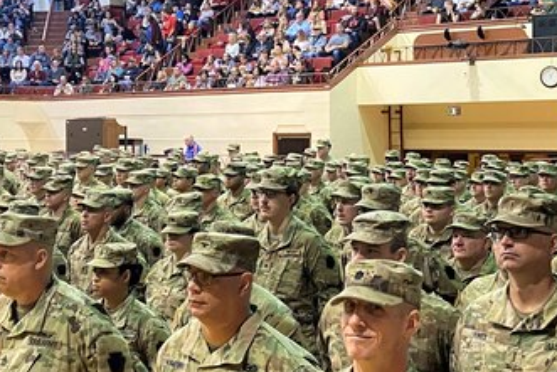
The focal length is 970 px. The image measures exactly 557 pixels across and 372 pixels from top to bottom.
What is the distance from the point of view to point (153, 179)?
861 centimetres

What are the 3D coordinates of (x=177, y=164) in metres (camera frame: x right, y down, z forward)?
(-1.06, -0.23, 10.10)

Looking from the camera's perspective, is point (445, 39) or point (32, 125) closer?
point (445, 39)

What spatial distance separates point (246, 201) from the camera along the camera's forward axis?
27.7 feet

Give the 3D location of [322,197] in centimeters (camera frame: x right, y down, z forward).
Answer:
(39, 11, 902)

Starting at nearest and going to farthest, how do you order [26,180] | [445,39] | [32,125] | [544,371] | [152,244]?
[544,371]
[152,244]
[26,180]
[445,39]
[32,125]

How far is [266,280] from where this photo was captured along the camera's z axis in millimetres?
5720

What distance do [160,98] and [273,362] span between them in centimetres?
1821

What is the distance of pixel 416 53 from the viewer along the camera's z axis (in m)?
18.1

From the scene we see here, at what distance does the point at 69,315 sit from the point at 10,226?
0.38 meters

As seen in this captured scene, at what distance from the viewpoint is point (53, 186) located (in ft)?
25.1

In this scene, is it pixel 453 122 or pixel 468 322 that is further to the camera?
pixel 453 122

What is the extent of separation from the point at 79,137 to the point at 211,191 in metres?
14.4

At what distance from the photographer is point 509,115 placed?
18432 millimetres

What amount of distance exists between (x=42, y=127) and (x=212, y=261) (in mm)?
21315

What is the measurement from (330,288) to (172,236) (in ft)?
3.92

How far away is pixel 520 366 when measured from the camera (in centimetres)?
342

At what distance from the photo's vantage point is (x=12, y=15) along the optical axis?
91.1 ft

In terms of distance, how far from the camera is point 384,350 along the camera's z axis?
8.32ft

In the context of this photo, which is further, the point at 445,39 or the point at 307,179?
the point at 445,39

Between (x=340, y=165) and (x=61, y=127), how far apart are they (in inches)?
513

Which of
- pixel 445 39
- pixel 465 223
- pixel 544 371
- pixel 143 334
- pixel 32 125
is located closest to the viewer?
pixel 544 371

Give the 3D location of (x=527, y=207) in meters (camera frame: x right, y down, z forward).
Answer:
(0.89, 0.08, 3.62)
